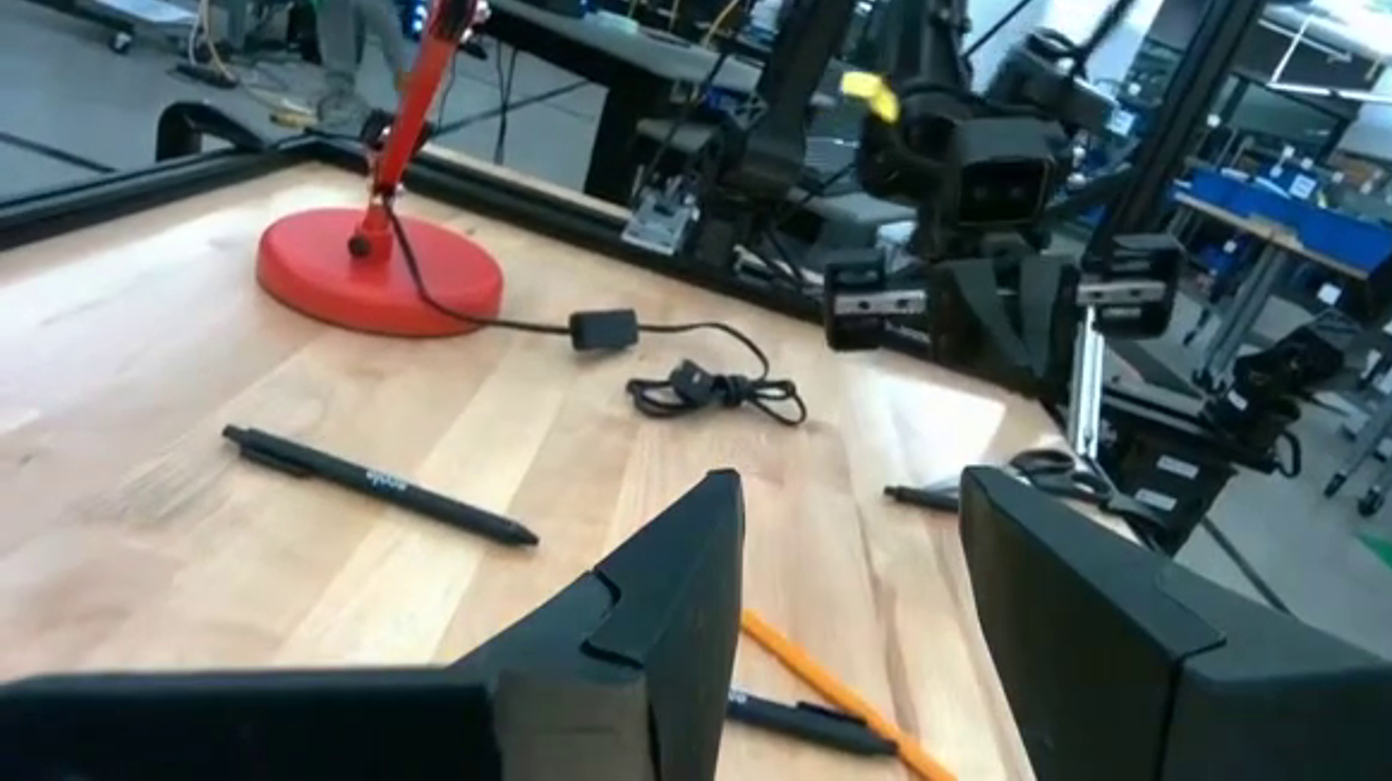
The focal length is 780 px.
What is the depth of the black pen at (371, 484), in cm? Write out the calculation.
Real size ≈ 14.7 cm
Opposite edges: (224, 435), (538, 540)
Size in the image = √((538 − 224)² + (540 − 435)²) = 331 px
Depth = focal length × real size / size in the image = 780 × 14.7 / 331 = 34.6 cm
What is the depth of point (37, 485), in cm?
29.1
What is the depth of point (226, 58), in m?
4.254
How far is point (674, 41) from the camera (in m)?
1.444
